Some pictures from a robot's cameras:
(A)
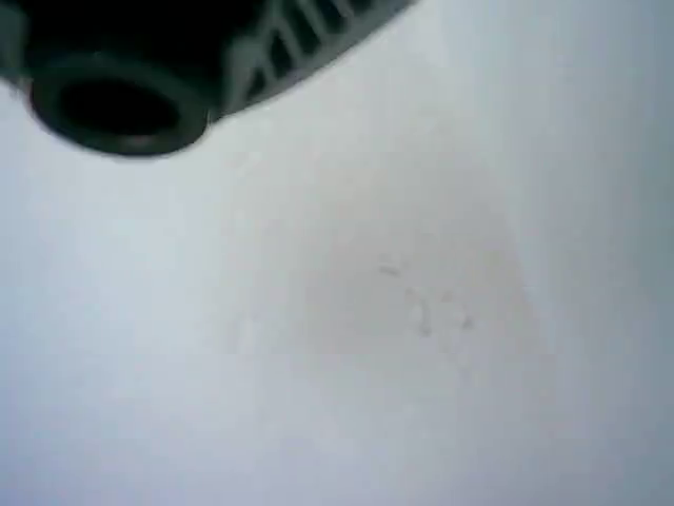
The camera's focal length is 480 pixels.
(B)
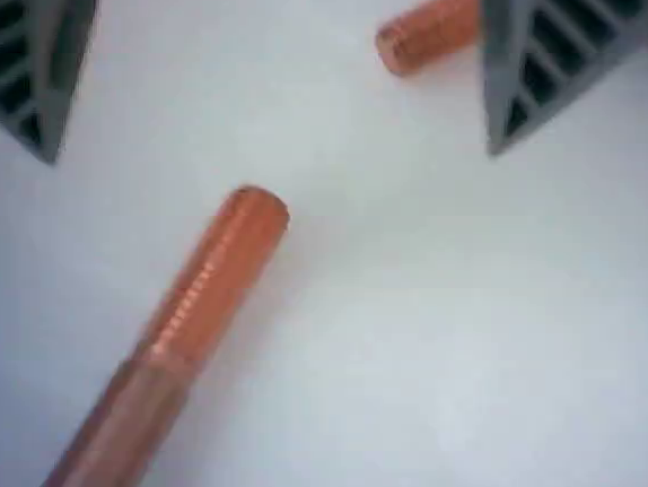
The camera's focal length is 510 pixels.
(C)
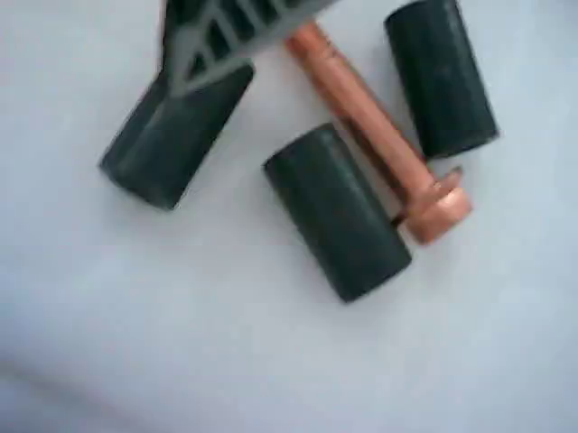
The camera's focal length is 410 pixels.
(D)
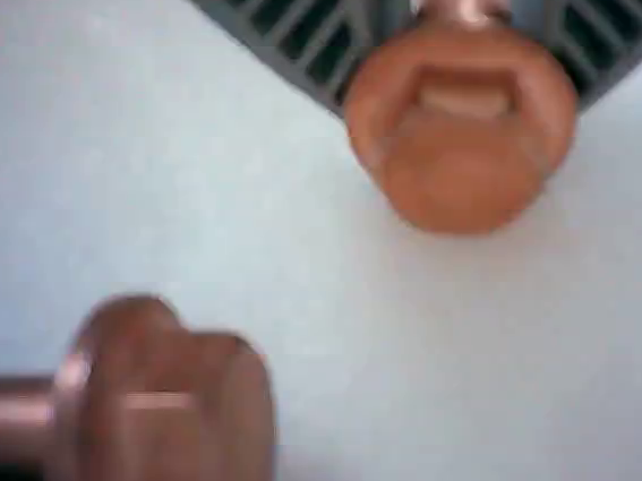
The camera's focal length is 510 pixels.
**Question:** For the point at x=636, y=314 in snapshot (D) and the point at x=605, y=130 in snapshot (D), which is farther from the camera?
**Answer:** The point at x=636, y=314 in snapshot (D).

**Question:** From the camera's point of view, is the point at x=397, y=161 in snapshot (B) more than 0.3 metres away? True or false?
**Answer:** False.

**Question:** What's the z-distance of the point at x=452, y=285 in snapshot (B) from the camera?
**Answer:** About 0.161 metres.

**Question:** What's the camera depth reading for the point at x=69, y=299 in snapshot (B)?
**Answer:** About 0.160 metres.

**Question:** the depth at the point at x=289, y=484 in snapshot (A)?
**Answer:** About 0.216 metres.

